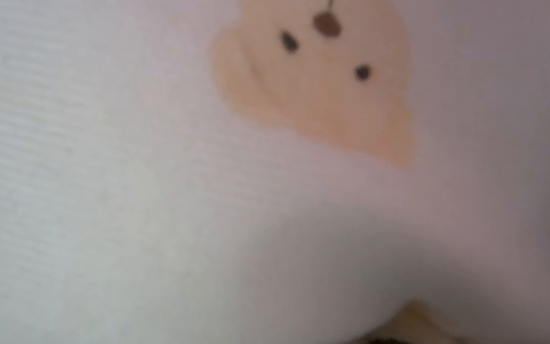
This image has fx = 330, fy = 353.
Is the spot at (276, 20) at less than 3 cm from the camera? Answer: no
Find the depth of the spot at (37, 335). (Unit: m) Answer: 0.054 m, roughly.
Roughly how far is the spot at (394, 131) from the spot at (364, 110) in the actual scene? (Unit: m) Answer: It comes to 0.008 m.
